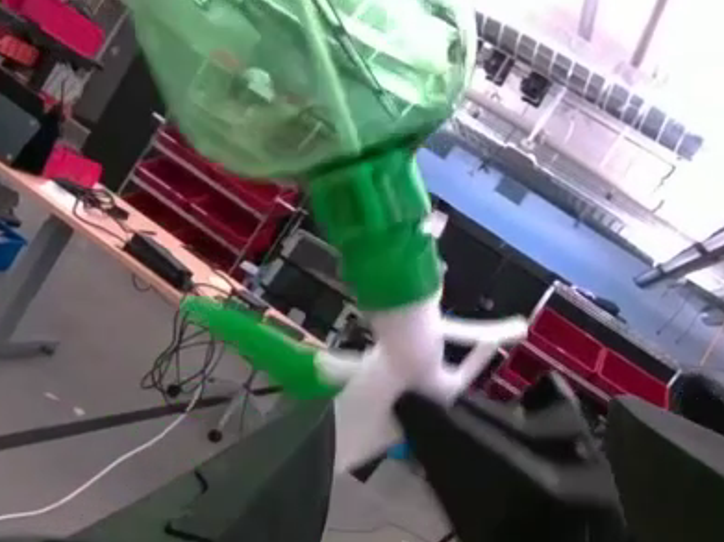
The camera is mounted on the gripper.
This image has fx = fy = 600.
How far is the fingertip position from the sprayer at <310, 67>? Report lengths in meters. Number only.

0.098

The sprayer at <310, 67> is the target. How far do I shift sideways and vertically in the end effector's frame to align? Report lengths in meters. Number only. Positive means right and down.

[-0.038, -0.064]

